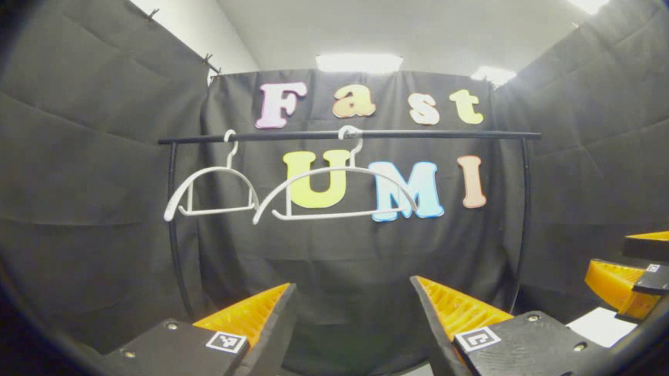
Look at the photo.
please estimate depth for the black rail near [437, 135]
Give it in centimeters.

47.9

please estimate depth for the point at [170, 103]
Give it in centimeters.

104.0

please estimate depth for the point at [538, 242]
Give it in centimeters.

86.2

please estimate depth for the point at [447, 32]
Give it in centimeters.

205.0

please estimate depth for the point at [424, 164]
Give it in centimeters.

108.1

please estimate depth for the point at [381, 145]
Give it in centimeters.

115.5

